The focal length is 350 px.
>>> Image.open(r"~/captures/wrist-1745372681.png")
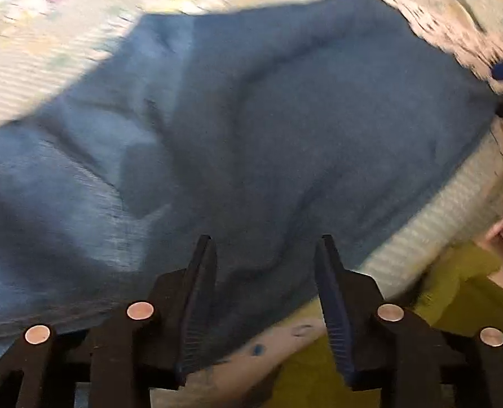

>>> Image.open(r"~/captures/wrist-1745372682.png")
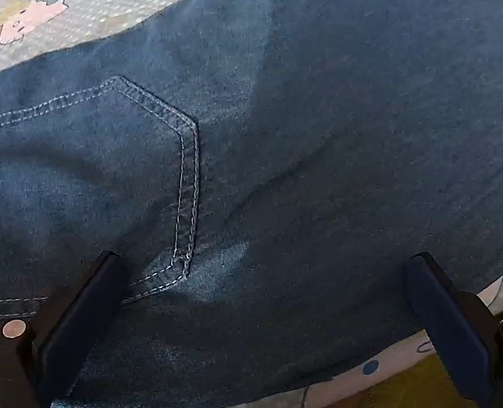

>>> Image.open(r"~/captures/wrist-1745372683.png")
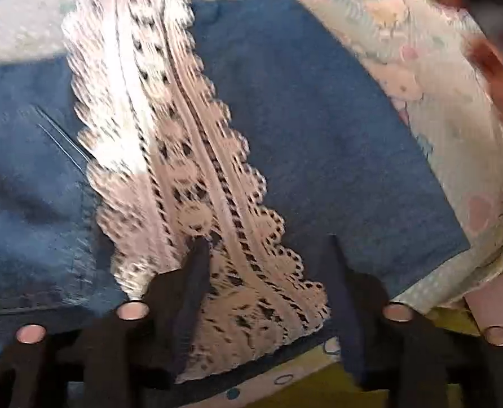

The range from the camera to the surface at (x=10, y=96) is 13.6 centimetres.
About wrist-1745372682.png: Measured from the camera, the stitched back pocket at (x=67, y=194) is 11.3 centimetres away.
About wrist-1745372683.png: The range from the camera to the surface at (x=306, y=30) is 22.3 centimetres.
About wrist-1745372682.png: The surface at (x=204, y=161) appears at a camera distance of 12.1 centimetres.
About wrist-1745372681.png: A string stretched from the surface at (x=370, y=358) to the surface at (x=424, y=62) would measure 25.5 centimetres.
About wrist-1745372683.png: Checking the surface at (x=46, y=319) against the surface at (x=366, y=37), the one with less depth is the surface at (x=46, y=319).
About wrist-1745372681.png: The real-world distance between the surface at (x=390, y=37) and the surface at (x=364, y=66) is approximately 6.3 centimetres.
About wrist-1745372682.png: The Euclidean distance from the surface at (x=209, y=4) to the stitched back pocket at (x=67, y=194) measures 11.8 centimetres.
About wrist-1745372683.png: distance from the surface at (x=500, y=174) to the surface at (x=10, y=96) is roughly 34.0 centimetres
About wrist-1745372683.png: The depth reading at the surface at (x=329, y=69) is 20.6 centimetres.
